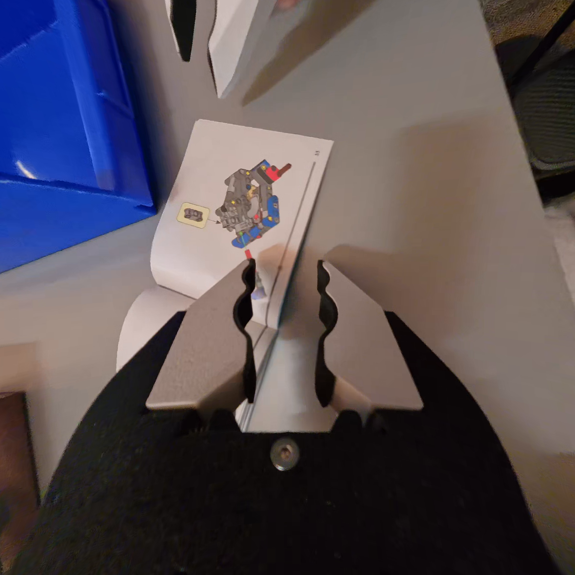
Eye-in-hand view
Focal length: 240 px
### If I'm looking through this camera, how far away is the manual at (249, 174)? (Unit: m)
0.17 m

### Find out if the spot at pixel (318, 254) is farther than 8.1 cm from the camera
yep

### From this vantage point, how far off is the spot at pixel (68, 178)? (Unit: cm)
21 cm

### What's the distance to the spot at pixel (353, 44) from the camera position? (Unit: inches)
6 in

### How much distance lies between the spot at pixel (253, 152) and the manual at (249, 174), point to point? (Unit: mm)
16 mm

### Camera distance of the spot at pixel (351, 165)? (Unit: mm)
157 mm

